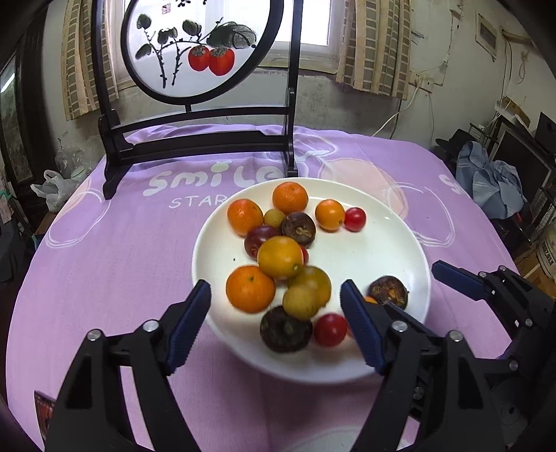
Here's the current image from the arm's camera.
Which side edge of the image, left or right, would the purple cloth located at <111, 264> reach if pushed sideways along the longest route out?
right
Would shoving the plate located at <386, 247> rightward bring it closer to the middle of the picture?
no
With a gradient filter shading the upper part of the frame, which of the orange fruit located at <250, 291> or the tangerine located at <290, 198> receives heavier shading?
the tangerine
